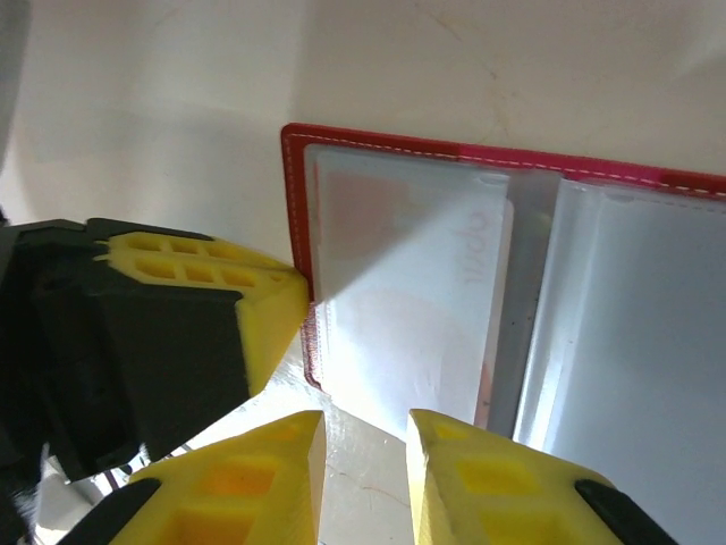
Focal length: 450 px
The real-world distance between the point at (487, 80) and the point at (509, 468) is approximately 3 inches.
The distance between the lens and the point at (509, 468) is 3 inches.
The distance between the camera and the point at (53, 139) comes out to 10 inches.
Judging by eye, the point at (487, 80) is 4 inches from the camera.
